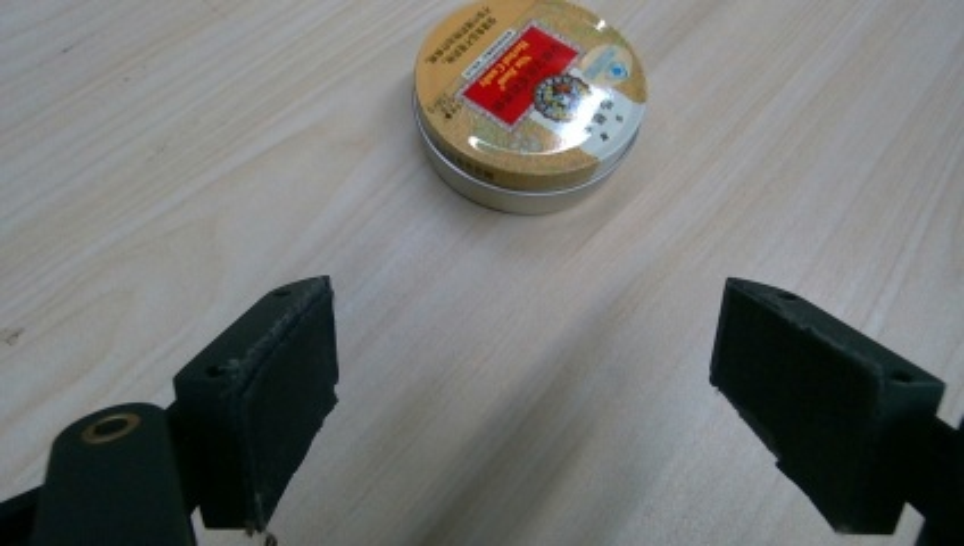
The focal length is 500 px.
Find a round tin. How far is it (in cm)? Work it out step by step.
Location: (530, 98)
Endpoints: (414, 106), (644, 106)
Size in pixels = 644 − 414 = 230 px
Actual size ≈ 6.7 cm
Depth = focal length × actual size / size in pixels = 500 × 6.7 / 230 = 14.6 cm
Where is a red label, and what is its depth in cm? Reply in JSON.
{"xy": [537, 58], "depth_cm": 15.0}
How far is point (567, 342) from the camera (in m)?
0.142
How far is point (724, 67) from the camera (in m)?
0.184
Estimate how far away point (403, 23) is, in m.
0.184
